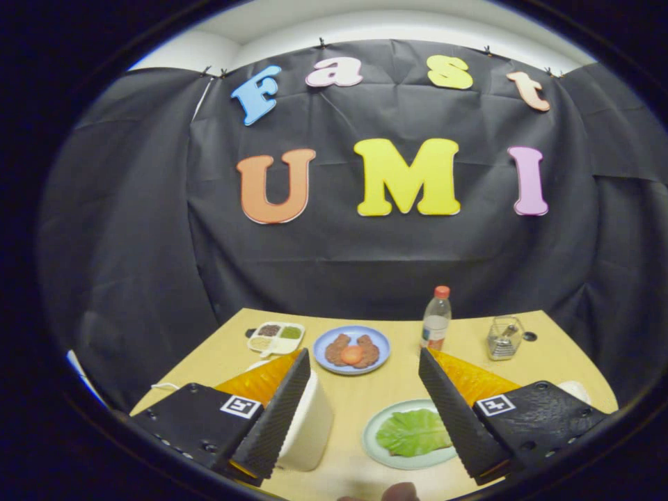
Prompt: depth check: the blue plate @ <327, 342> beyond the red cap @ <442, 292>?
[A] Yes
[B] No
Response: A

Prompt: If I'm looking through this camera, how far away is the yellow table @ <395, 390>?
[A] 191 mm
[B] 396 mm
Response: B

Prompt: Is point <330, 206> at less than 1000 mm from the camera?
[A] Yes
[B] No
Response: A

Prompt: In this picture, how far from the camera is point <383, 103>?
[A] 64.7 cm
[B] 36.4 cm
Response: A

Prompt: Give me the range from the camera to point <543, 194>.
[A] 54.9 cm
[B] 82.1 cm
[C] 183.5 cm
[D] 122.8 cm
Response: A

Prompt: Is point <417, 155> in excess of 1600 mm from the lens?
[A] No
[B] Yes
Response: A

